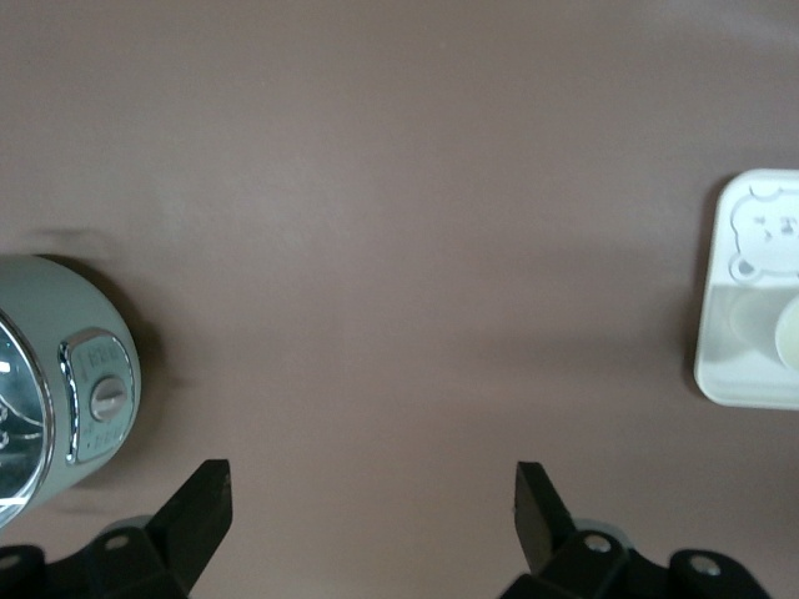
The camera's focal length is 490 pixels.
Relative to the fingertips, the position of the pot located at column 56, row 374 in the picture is higher.
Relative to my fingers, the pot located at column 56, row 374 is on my left.
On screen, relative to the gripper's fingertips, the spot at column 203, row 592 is lower.
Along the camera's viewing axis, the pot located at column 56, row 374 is 396 millimeters out.
